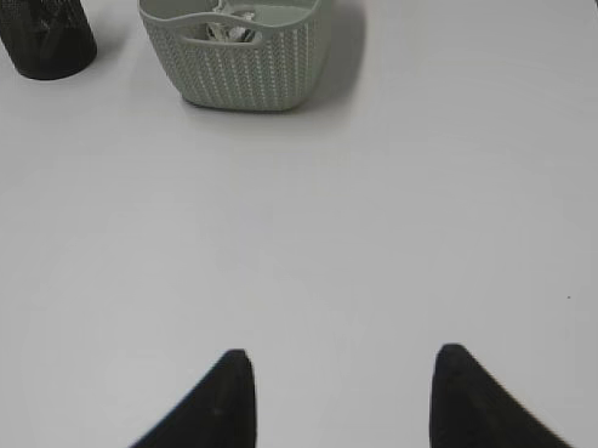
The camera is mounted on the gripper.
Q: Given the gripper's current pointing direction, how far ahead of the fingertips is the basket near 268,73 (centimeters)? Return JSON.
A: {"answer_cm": 41.0}
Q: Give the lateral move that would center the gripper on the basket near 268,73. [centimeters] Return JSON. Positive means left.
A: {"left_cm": 5.6}
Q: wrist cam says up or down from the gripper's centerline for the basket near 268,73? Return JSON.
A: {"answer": "up"}
